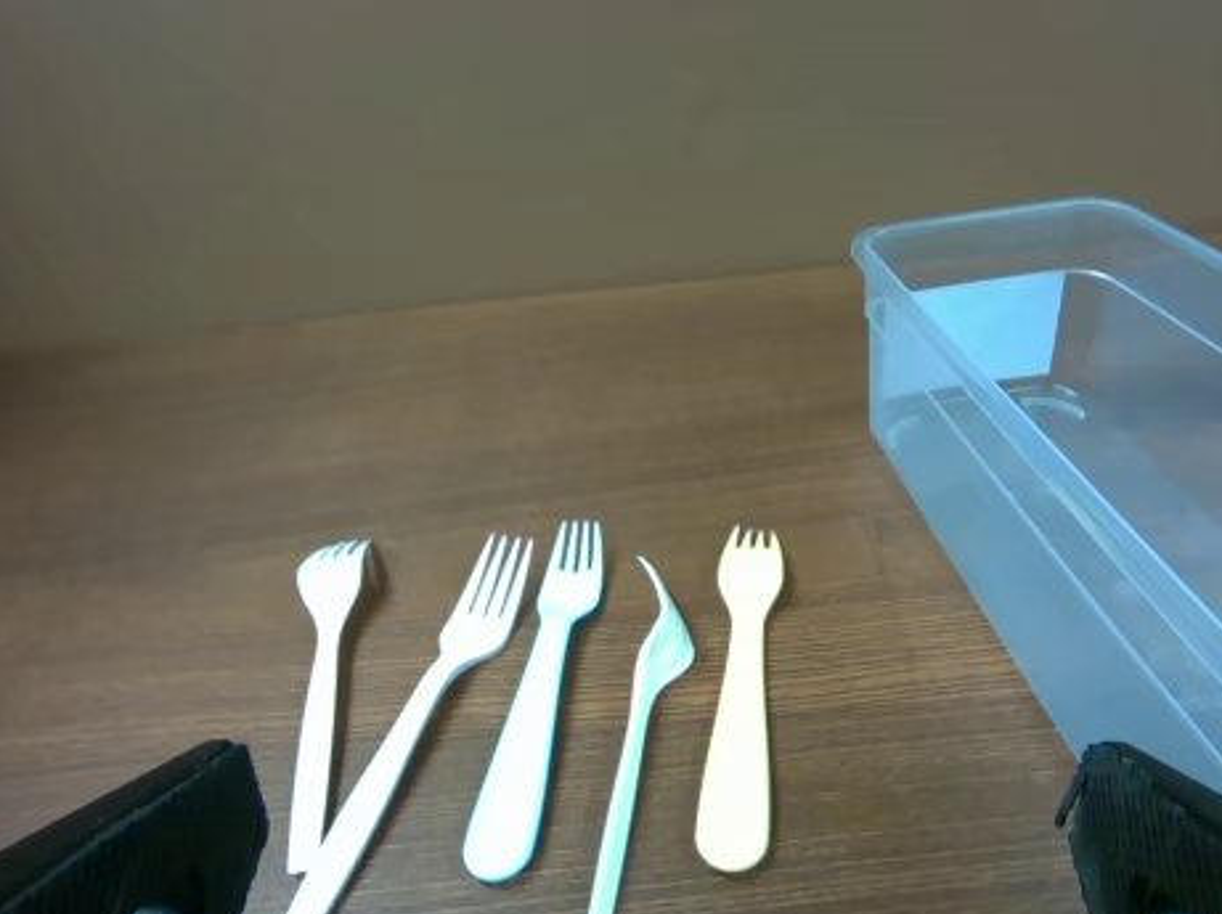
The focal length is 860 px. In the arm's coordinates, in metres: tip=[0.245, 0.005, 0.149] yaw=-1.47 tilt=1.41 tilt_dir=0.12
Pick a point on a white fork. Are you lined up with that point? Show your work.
White fork: at (502, 835)
Where the gripper would land if it went straight down: below the picture
Offset right in the picture ≈ -0.067 m
Offset up in the picture ≈ 0.094 m
Picture right, in the arm's axes = (cos(yaw), sin(yaw)) = (cos(-1.47), sin(-1.47)) = (0.101, -0.995)
Picture up, in the arm's axes = (-sin(yaw), cos(yaw)) = (0.995, 0.101)
Move = offset right * picture right + offset up * picture up = -0.067 * (0.101, -0.995) + 0.094 * (0.995, 0.101) = (0.087, 0.076) m
Goal = tip + move = (0.245, 0.005) + (0.087, 0.076) = (0.332, 0.081) m
Distance to move = sqrt(0.087^2 + 0.076^2) = 0.116 m
Lined up (within 0.02 m)? 0.116 >= 0.02, so no
